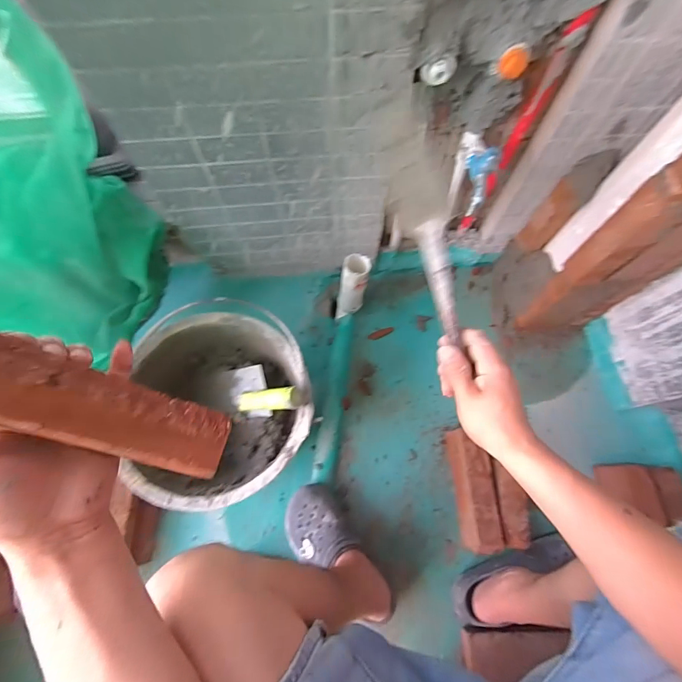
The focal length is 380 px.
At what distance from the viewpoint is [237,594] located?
33.1 cm

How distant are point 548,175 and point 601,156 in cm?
8.1

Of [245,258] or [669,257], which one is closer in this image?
[669,257]

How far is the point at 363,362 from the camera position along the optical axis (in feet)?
2.90

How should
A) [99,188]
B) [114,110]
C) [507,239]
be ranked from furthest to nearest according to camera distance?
1. [507,239]
2. [99,188]
3. [114,110]

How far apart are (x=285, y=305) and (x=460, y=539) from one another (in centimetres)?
64.0

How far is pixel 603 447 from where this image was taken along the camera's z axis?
0.85m

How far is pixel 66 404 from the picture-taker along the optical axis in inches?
9.14

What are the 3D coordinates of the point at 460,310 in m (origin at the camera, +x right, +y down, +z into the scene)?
(0.308, -0.082, 0.964)

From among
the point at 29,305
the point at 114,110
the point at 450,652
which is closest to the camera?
the point at 114,110

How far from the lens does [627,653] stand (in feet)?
1.21

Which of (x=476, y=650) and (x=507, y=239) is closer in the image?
(x=476, y=650)

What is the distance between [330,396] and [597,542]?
0.57 meters

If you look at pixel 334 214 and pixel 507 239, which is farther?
pixel 507 239

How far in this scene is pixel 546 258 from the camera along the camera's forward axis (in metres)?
0.81

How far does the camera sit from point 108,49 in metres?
0.41

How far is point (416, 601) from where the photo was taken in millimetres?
742

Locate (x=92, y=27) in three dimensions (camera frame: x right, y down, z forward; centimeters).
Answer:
(-25.8, -32.6, 38.5)

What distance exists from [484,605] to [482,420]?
20.25 inches

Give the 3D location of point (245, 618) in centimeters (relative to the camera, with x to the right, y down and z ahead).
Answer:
(-8.0, 23.2, 32.2)

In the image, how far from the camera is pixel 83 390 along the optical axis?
0.24 meters

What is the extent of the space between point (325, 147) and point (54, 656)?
603 mm

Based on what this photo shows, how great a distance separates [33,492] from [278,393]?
0.37m
